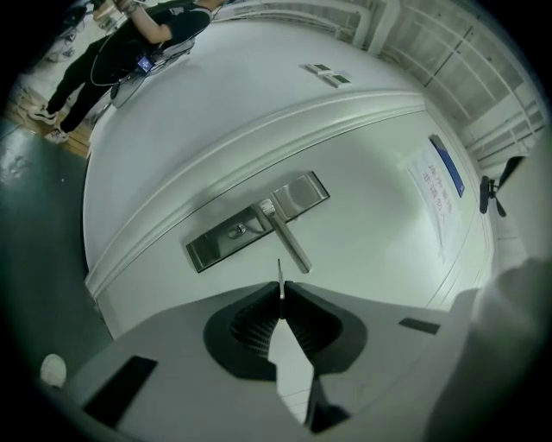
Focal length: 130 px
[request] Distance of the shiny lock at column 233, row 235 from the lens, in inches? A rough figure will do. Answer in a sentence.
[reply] Looking through the camera, the shiny lock at column 233, row 235 is about 10 inches away.
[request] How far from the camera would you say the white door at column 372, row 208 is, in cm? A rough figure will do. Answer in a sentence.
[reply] Measured from the camera, the white door at column 372, row 208 is 27 centimeters away.
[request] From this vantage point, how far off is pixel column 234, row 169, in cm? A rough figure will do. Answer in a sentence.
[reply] The camera sees pixel column 234, row 169 at a depth of 27 centimeters.
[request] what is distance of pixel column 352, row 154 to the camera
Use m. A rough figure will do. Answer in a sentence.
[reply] Along the camera's viewing axis, pixel column 352, row 154 is 0.28 meters out.
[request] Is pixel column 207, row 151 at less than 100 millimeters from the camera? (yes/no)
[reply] no
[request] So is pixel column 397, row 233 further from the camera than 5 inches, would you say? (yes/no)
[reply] yes
